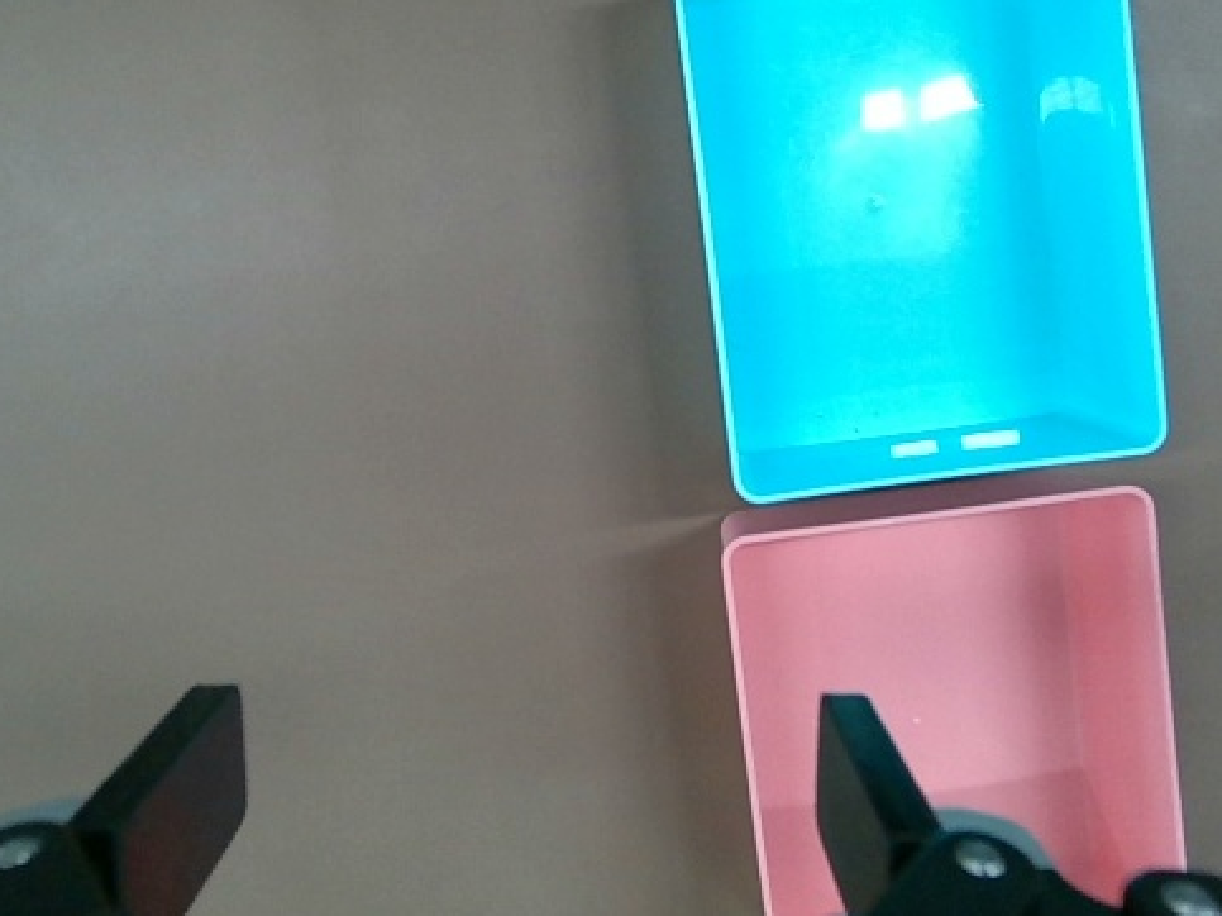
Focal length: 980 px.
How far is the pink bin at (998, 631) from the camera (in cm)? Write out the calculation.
Real size ≈ 25.2 cm
Edges: (747, 750), (1167, 698)
Size in the image = sqrt((1167 - 747)^2 + (750 - 698)^2) = 423 px
Depth = focal length * real size / size in the image = 980 * 25.2 / 423 = 58.4 cm
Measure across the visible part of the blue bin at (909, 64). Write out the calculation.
Real size ≈ 25.2 cm
Edges: (703, 209), (1140, 156)
Size in the image = sqrt((1140 - 703)^2 + (209 - 156)^2) = 440 px
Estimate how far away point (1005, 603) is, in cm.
63.7
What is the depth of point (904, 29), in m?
0.624
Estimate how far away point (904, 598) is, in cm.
63.7
